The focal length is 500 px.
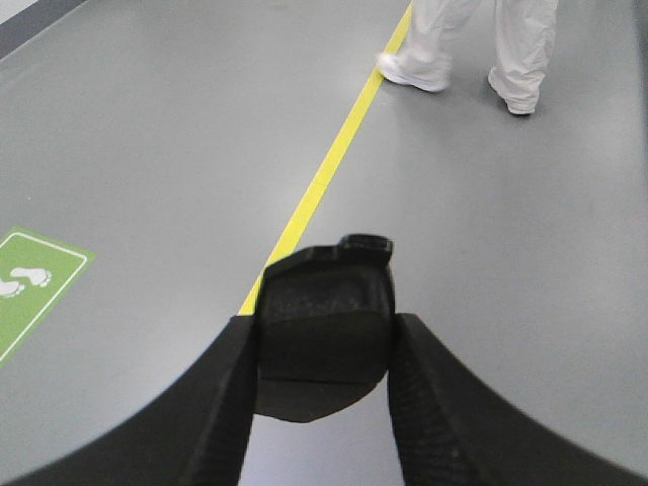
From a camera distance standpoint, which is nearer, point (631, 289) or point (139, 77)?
point (631, 289)

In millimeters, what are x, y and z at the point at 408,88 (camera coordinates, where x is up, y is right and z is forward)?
(559, 343, 2032)

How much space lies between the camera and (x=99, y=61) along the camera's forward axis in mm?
2097

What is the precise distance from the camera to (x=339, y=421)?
3.681 feet

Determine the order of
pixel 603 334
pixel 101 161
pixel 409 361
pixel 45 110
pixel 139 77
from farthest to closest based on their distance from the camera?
pixel 139 77
pixel 45 110
pixel 101 161
pixel 603 334
pixel 409 361

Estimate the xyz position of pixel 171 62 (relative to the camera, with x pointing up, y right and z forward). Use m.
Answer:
(0.682, -0.632, 2.090)

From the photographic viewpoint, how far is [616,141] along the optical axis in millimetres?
1825

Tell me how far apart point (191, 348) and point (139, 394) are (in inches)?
5.98

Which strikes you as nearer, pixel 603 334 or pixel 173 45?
pixel 603 334

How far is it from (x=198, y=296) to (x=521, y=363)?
84.2cm

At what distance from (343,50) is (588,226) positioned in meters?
1.23

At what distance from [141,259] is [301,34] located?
4.393ft

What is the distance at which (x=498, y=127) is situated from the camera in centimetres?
186.9

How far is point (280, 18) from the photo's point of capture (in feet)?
7.70

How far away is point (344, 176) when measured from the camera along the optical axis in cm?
167.1

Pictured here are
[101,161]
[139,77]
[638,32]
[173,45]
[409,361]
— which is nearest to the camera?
[409,361]

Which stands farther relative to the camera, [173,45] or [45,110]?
[173,45]

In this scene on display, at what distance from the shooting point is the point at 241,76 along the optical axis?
2031mm

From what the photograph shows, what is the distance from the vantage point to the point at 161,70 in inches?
80.70

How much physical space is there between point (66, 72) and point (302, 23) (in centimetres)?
103.2

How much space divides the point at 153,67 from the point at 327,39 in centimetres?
75.6

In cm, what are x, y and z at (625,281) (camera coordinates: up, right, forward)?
(-15.7, 84.9, 142.2)

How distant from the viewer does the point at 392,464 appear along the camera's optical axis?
1.06m
